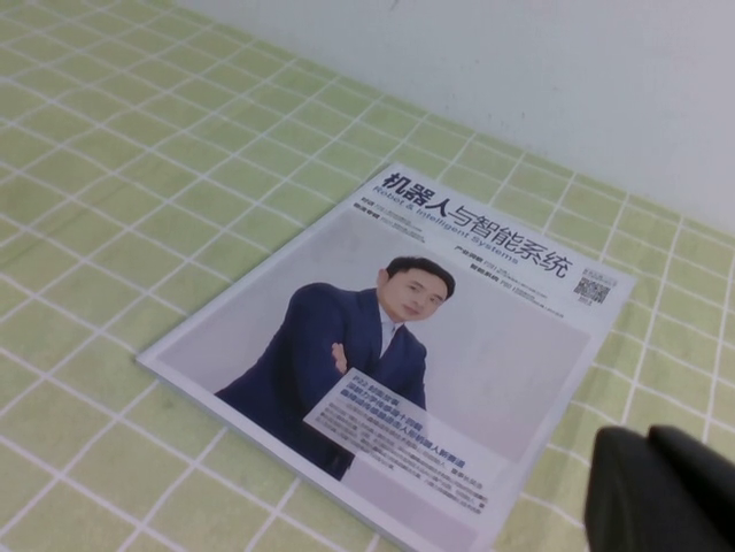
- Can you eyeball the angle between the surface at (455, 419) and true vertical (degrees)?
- 90 degrees
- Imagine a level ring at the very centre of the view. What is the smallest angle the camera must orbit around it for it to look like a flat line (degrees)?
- 43 degrees
